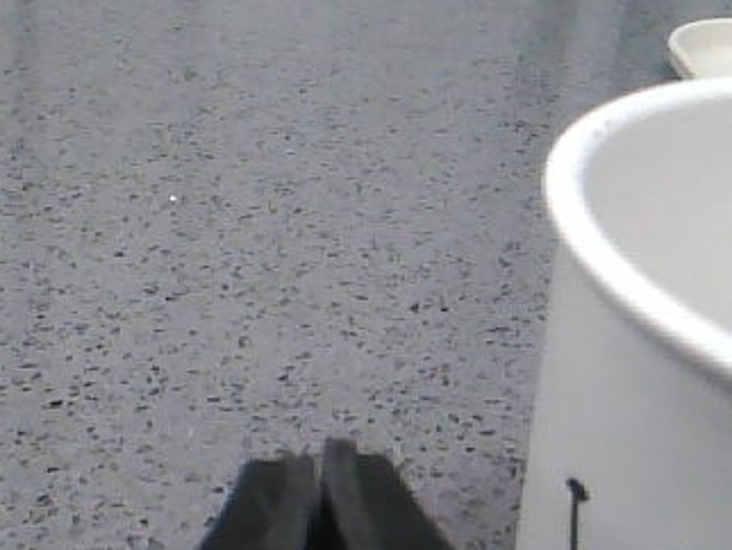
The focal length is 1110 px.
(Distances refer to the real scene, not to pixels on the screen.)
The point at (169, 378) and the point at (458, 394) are 0.062 meters apart.
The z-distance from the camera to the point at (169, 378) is 0.236 meters.
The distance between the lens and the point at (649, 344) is 0.107 meters.
